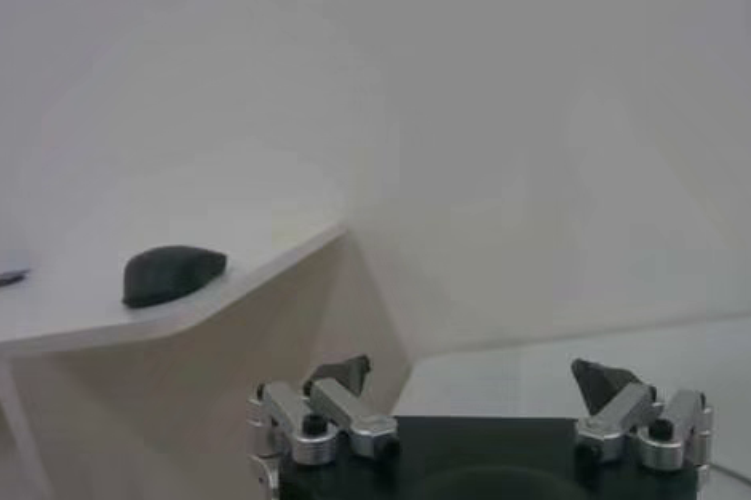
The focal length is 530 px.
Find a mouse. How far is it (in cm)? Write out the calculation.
Location: (173, 272)
Endpoints: (123, 284), (225, 259)
Apparent size = √((225 - 123)² + (284 - 259)²) = 105 px
Real size ≈ 8.9 cm
Depth = focal length · real size / apparent size = 530 · 8.9 / 105 = 44.9 cm
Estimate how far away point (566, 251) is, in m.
0.66
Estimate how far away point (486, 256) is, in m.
0.68
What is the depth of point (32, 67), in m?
0.71
